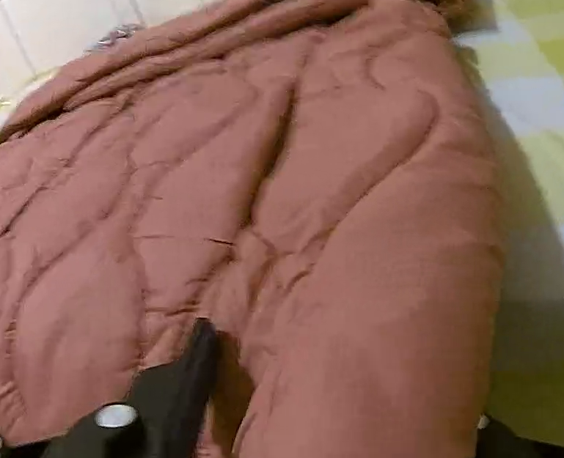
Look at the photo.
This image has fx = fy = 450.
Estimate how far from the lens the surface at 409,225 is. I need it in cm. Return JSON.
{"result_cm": 10}
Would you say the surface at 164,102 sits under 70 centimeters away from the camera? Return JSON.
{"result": true}
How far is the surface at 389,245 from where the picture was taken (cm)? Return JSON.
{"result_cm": 10}
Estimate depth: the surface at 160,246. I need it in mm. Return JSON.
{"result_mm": 163}
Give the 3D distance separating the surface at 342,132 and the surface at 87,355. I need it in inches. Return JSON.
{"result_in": 5}
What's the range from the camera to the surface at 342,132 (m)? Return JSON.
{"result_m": 0.17}
